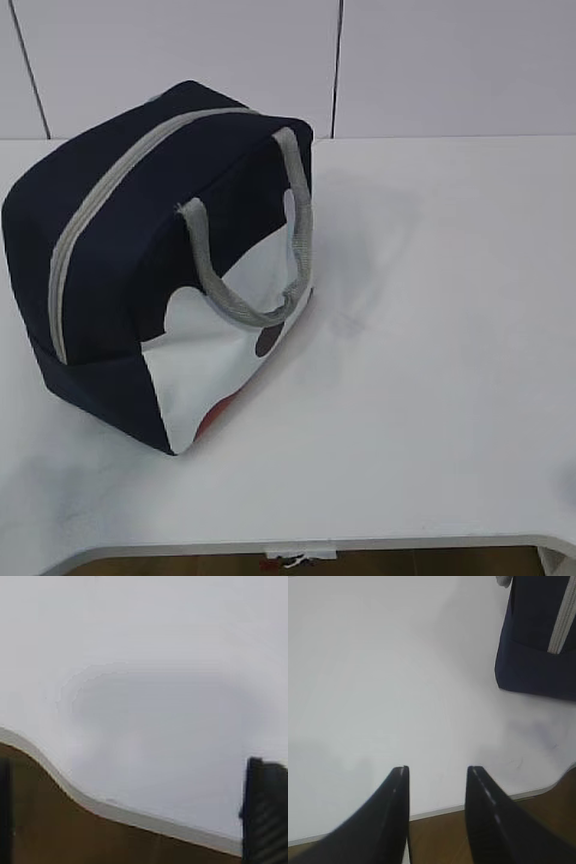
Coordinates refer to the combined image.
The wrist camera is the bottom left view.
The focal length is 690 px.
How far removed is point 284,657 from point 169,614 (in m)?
0.07

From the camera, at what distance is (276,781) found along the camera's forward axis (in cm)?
11.0

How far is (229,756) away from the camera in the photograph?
1.159ft

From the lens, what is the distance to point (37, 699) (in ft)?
1.20

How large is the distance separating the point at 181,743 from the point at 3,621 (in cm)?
12.4

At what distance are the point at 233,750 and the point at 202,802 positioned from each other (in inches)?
1.33

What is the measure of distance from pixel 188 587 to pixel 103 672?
8.1cm

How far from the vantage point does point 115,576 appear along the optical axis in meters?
0.41

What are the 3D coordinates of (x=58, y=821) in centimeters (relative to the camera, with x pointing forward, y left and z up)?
(122.9, 15.0, -17.6)

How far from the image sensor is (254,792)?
112 millimetres

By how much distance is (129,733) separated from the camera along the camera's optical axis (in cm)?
35.7

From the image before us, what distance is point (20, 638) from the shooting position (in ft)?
1.26

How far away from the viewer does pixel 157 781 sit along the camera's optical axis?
34.4cm

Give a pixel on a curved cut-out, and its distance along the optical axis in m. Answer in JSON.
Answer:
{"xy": [60, 775], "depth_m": 0.346}

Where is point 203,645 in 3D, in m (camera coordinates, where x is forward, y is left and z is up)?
(0.389, -0.034, 0.042)
